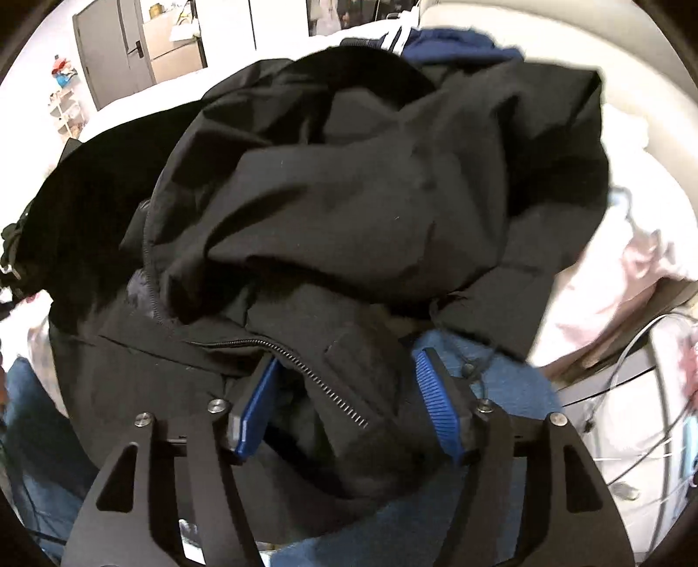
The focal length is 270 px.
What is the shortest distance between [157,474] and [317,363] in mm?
72

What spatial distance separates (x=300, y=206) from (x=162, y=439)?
109 mm

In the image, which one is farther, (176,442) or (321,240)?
(321,240)

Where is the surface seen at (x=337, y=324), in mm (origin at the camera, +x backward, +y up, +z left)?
(-108, -15, 4)

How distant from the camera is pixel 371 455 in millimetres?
90

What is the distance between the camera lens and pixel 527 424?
0.065 m

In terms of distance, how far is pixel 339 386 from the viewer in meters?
0.098

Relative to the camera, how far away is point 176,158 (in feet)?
0.369

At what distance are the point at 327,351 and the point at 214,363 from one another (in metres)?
0.079

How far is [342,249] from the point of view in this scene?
0.380 ft

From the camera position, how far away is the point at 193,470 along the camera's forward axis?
0.048 meters

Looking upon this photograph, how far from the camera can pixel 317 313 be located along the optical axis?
0.365ft

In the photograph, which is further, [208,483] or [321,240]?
[321,240]

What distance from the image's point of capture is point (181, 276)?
11.4 centimetres

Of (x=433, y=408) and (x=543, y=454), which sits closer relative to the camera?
(x=543, y=454)

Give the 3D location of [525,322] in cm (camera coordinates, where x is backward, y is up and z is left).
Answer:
(-11.8, -1.9, -9.4)

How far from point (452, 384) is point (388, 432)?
0.103 ft

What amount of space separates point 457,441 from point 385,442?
0.036 metres

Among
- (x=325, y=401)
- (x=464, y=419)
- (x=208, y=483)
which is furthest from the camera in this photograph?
(x=325, y=401)

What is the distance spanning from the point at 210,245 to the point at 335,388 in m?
0.085

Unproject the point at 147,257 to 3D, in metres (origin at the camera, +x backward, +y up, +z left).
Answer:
(-0.117, 0.016, 0.109)

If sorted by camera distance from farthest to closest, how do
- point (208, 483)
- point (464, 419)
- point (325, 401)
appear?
point (325, 401)
point (464, 419)
point (208, 483)

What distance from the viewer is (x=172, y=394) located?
127mm
